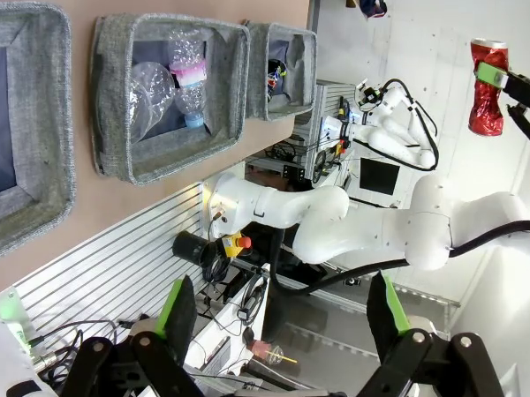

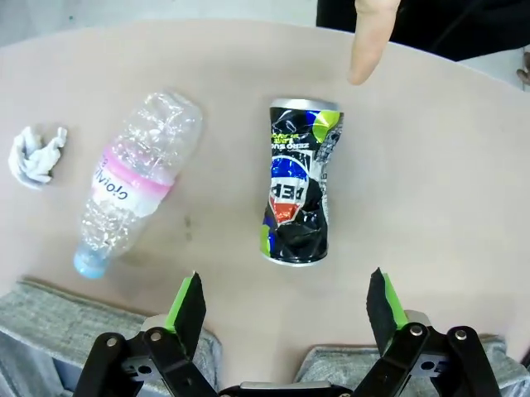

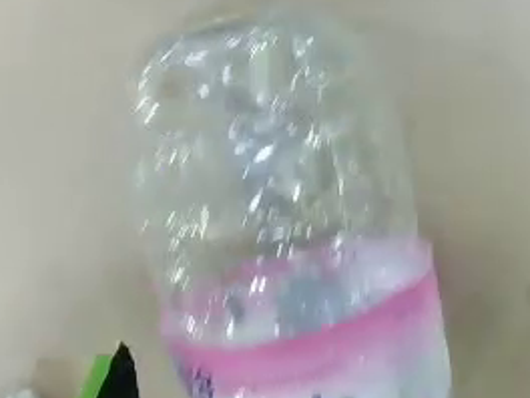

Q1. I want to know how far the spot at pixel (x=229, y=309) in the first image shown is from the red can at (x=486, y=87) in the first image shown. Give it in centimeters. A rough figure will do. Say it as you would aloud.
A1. one hundred four centimetres

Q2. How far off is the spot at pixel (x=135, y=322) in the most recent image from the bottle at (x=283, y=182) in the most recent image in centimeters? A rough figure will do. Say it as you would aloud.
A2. eight centimetres

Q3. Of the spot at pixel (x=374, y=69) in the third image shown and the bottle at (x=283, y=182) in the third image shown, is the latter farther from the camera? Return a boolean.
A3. false

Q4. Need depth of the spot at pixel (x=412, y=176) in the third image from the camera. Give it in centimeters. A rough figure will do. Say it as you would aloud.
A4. seventeen centimetres

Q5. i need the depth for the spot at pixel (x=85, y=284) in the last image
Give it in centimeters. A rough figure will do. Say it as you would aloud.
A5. nineteen centimetres

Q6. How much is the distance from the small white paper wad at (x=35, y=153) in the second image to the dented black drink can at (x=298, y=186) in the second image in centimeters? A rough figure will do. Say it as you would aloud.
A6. twenty-three centimetres

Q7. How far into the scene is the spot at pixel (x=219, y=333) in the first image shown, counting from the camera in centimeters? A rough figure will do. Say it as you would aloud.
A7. one hundred six centimetres

